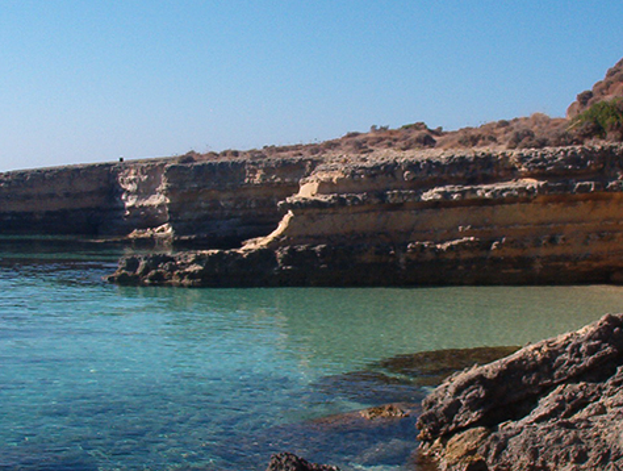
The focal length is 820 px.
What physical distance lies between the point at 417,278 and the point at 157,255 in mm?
8422

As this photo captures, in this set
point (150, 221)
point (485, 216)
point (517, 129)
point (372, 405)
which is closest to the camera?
point (372, 405)

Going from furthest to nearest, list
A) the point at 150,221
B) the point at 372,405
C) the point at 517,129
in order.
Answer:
the point at 150,221 > the point at 517,129 > the point at 372,405

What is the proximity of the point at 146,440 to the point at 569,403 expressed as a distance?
5.17 meters

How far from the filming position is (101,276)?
2837cm

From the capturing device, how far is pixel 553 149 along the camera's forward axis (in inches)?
941

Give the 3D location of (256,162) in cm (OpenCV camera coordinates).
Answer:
(-251, -337, 3812)

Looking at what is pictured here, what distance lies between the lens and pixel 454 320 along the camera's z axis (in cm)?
1884

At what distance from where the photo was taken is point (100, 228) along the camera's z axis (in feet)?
161

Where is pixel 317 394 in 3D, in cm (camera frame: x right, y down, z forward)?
(9, 245, 1255)

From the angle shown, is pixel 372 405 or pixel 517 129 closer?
pixel 372 405

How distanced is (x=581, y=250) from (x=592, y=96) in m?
28.0

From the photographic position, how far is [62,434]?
34.6ft

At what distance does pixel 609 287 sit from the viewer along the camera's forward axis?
22962mm

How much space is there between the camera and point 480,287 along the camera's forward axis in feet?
78.2

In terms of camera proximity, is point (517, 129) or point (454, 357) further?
point (517, 129)

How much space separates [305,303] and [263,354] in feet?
21.3

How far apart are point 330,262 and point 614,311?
8813 mm

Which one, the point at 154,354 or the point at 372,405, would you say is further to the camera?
the point at 154,354

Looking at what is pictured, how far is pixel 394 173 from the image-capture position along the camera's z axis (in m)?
25.2

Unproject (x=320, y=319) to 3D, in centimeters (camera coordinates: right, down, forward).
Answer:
(21, 201, 1956)

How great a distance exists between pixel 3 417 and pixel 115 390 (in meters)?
1.92

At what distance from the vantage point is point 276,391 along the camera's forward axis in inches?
501
